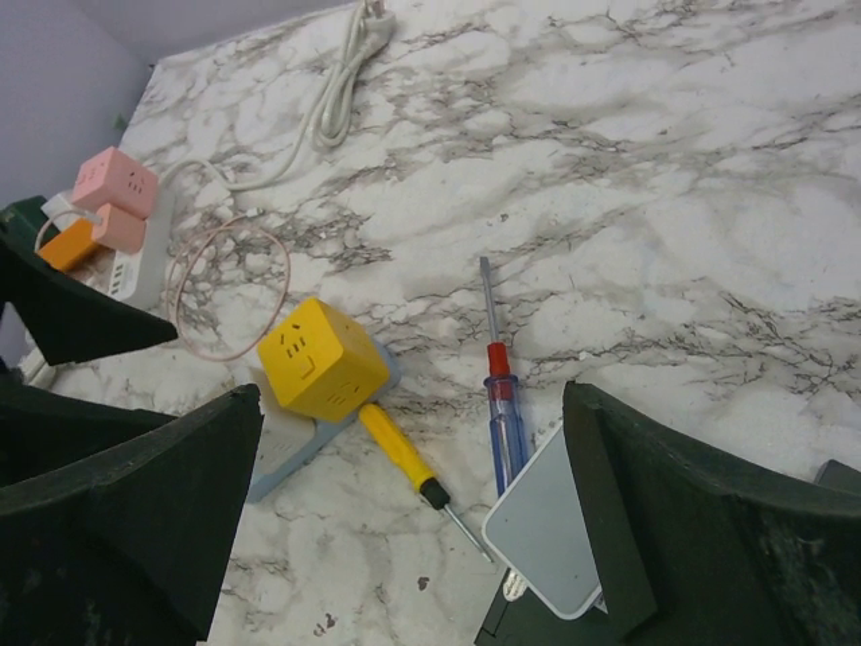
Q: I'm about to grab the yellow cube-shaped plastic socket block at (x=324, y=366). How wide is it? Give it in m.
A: 0.079
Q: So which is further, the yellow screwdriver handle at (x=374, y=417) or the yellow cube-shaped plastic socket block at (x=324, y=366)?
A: yellow screwdriver handle
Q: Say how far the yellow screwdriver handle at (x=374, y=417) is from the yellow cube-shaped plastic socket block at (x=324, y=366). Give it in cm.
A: 7.2
